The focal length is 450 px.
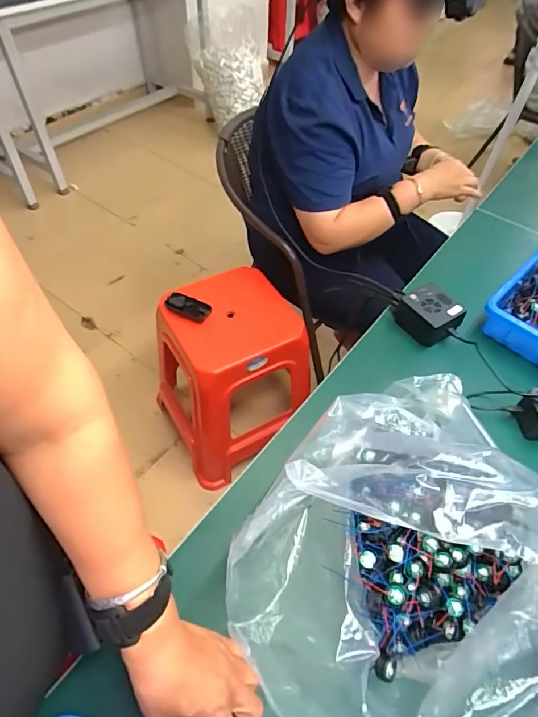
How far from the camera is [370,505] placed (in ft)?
1.114

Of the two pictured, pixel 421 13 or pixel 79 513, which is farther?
pixel 421 13

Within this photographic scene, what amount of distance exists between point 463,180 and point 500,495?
2.637 feet

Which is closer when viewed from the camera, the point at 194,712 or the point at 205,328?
the point at 194,712

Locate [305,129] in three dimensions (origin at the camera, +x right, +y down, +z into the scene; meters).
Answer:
(0.070, -0.442, 0.863)

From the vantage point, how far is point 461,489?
13.02 inches

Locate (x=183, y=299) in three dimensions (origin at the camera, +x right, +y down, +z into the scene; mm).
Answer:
(-208, -144, 1083)

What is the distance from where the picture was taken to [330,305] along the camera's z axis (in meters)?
1.112

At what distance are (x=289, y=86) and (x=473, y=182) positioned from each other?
0.428m

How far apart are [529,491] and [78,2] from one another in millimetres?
2760

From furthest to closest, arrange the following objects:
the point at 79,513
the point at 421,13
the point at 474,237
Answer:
the point at 474,237
the point at 421,13
the point at 79,513

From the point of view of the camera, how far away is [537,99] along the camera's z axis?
2105 mm

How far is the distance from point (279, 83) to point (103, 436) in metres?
0.909

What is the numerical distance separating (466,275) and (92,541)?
1081 mm

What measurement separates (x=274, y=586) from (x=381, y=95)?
1.051 m

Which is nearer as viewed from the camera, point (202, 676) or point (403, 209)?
point (202, 676)

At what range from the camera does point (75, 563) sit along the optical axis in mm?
321

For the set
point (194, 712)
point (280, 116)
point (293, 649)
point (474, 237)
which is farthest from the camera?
point (474, 237)

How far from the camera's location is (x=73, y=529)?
12.06 inches

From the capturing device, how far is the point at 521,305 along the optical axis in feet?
2.367

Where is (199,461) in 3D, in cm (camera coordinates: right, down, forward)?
(-19.6, 29.3, 126.8)

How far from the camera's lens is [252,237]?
1.156 meters

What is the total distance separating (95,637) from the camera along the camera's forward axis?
36.8cm
